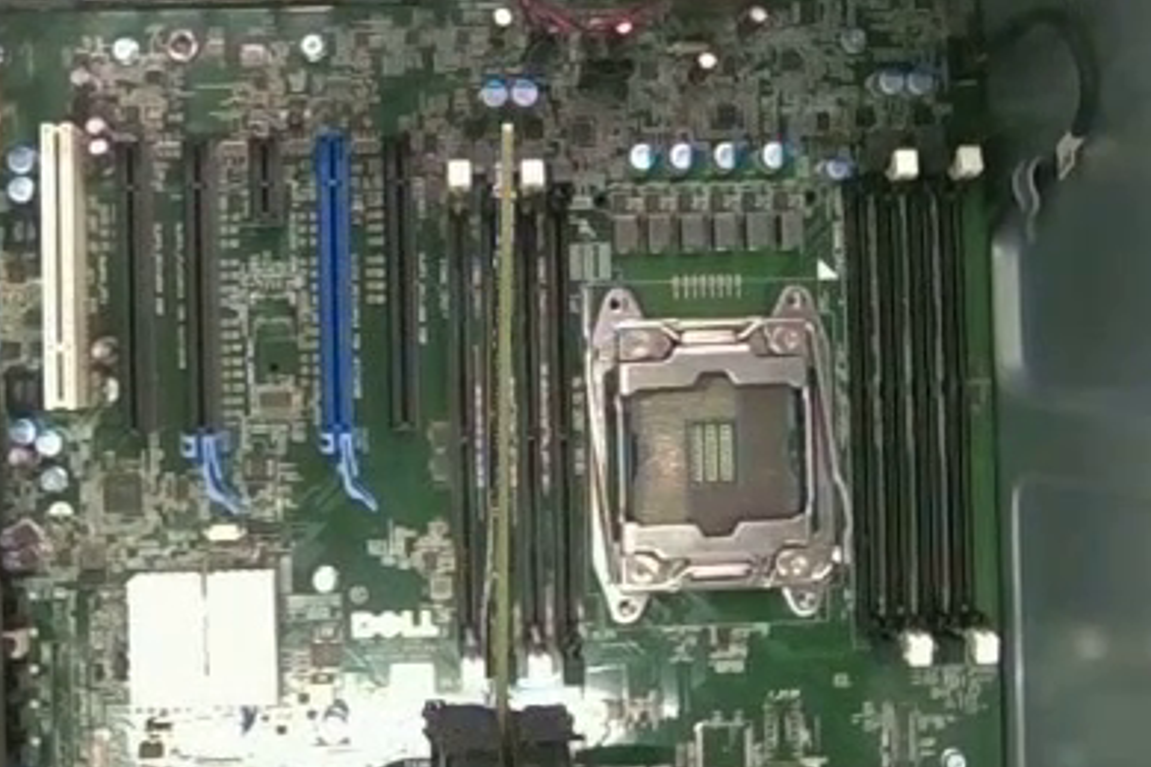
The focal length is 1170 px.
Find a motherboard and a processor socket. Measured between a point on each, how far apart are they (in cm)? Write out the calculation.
Motherboard: at (349, 296), depth ≈ 36.0 cm
Processor socket: at (718, 491), depth ≈ 36.0 cm
Gap across the image ≈ 12.9 cm
Depth gap = 36.0 − 36.0 = 0.0 cm
Straight-line distance = √(gap across the image² + depth gap²) = √(12.9² + 0.0²) = 12.9 cm
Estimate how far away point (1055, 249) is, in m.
0.337
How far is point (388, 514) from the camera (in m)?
0.360
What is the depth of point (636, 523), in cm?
35.9
